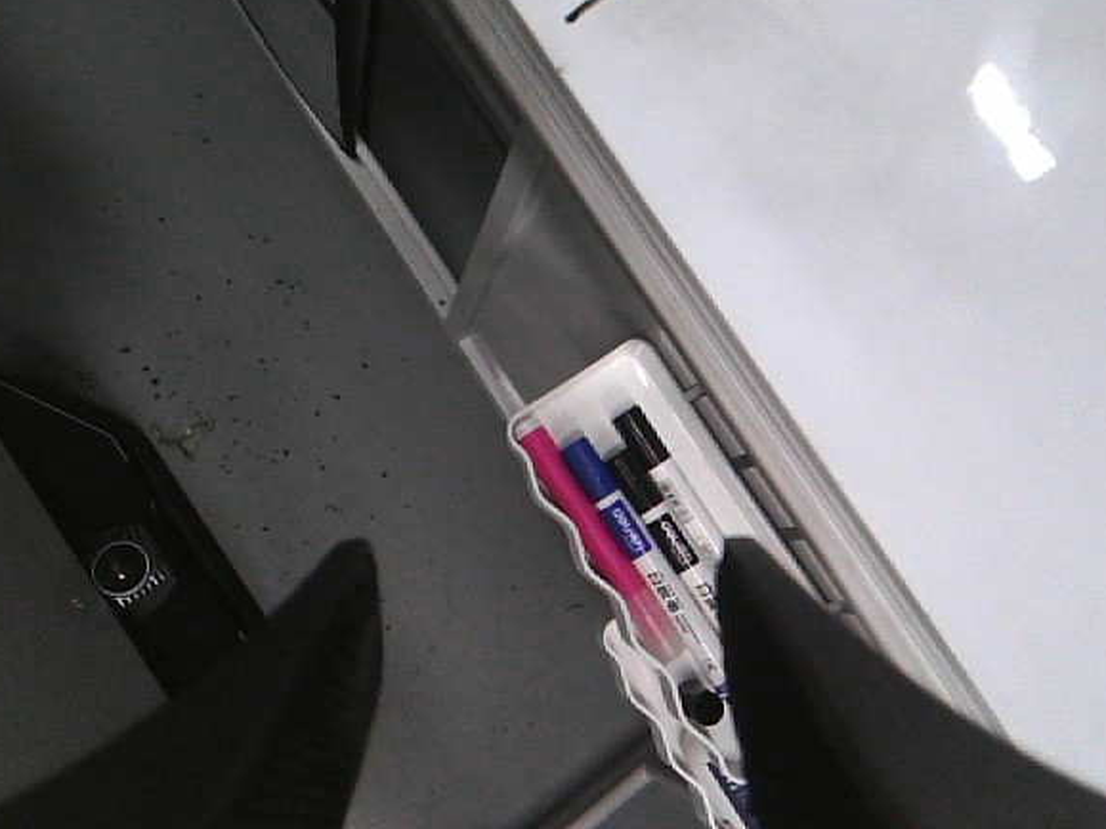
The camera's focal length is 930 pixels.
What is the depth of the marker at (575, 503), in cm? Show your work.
Actual span ~ 13.5 cm
Edges: (523, 419), (674, 660)
Span in pixels = sqrt((674 - 523)**2 + (660 - 419)**2) = 284 px
Depth = focal length * actual span / span in pixels = 930 * 13.5 / 284 = 44.2 cm
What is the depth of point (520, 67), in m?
0.325
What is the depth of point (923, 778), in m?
0.068
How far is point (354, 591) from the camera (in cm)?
10.0
